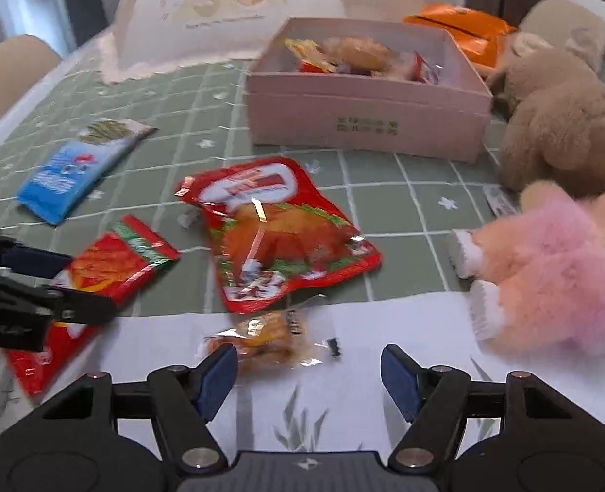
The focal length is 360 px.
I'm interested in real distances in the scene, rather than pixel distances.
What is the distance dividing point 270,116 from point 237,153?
0.04 m

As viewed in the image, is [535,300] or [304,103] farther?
[304,103]

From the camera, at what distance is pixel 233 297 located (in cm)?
19.0

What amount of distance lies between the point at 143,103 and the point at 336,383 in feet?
1.29

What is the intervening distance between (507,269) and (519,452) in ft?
0.51

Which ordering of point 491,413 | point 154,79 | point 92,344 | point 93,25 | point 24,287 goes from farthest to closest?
point 93,25 > point 154,79 > point 92,344 > point 24,287 > point 491,413

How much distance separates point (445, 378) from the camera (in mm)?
84

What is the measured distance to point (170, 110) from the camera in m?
0.37

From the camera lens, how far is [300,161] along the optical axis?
0.29 m

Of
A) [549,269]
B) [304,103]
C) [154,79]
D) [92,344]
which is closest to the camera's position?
[549,269]

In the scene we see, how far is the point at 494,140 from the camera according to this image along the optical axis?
1.009 feet

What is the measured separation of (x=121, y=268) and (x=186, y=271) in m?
0.04

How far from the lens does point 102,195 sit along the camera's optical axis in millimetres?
280

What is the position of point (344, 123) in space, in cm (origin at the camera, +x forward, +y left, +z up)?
(27.7, -3.3, 9.8)

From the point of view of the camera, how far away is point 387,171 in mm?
276

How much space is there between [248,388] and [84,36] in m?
3.90

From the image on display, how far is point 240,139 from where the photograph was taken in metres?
0.32

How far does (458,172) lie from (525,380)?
0.23 m

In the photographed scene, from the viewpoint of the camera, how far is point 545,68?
252 millimetres

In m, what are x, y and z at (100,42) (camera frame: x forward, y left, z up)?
(0.681, 0.492, 0.505)

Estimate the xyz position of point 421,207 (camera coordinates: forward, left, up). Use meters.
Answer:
(0.249, -0.085, 0.029)

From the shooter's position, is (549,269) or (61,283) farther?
(61,283)

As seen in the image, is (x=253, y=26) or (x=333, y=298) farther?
(x=253, y=26)
